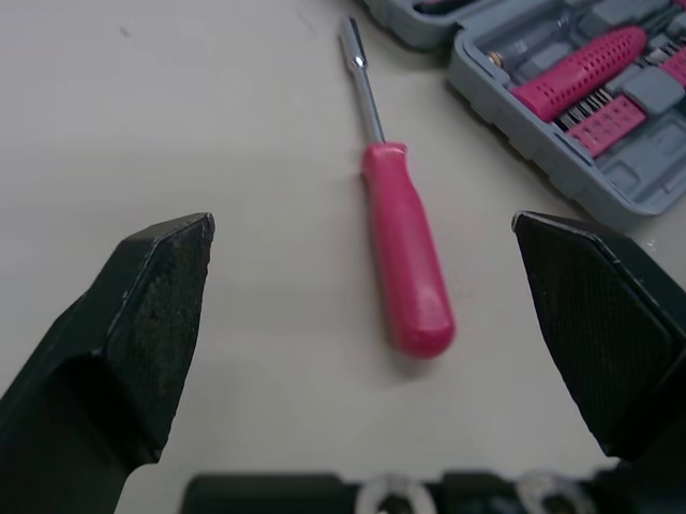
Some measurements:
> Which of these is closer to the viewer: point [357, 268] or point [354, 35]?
point [357, 268]
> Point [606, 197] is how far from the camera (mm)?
176
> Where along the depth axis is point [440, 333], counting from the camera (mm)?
137
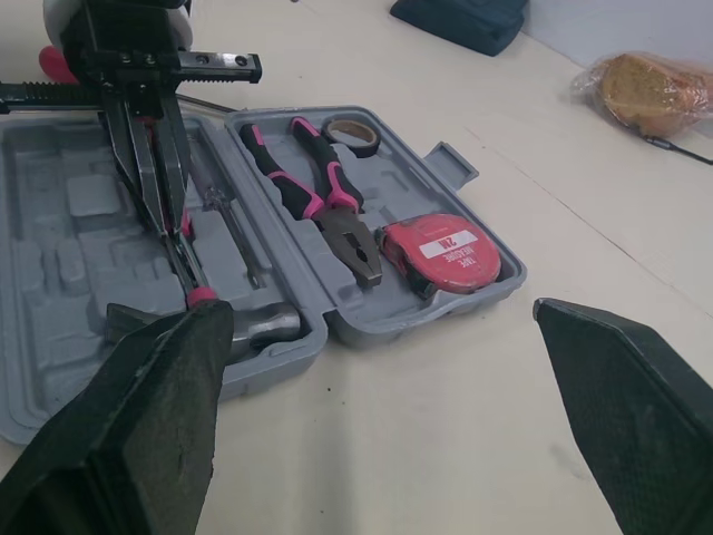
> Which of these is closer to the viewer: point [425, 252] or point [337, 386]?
point [337, 386]
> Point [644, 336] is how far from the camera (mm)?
71
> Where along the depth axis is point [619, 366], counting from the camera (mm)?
70
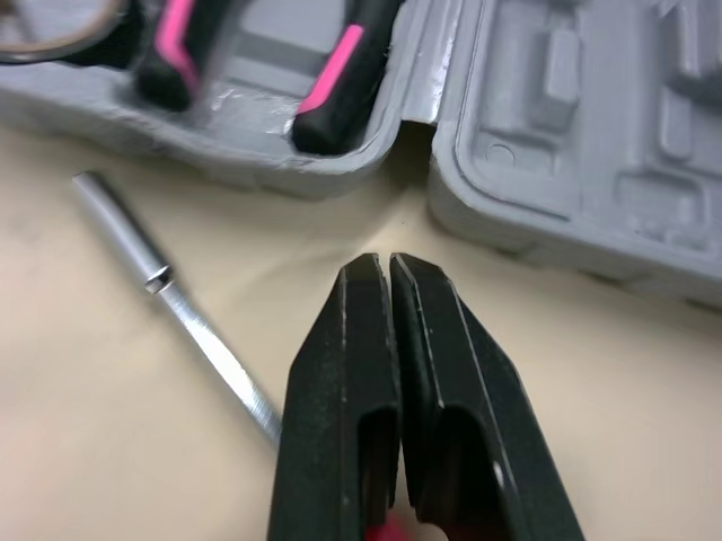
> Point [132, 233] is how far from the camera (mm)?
107
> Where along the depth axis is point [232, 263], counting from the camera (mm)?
108
